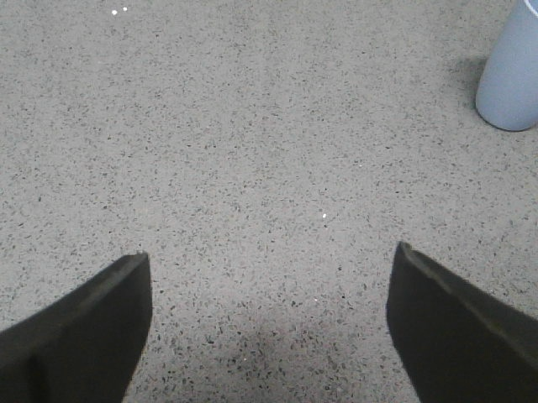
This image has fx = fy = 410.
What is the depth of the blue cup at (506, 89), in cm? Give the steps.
Physical size ≈ 9.0 cm
Edge pixels: (506, 21), (506, 129)
Size in the image = 129 − 21 = 108 px
Distance = focal length × physical size / size in the image = 410 × 9.0 / 108 = 34.2 cm
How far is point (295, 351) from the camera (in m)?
0.253
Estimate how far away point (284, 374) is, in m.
0.246
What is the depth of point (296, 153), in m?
0.337
